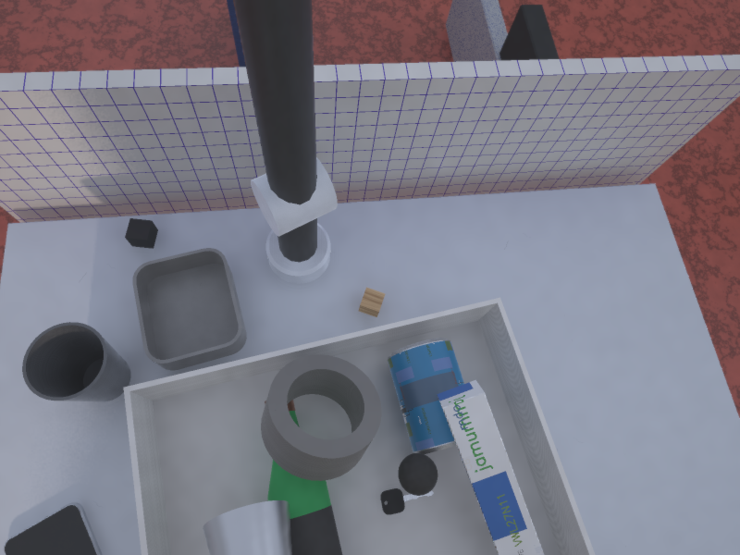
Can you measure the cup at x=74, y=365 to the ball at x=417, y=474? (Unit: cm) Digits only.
37.7

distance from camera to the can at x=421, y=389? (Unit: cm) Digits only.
52.2

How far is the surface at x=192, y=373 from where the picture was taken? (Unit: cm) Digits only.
50.3

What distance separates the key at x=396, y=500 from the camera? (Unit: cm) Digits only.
54.3

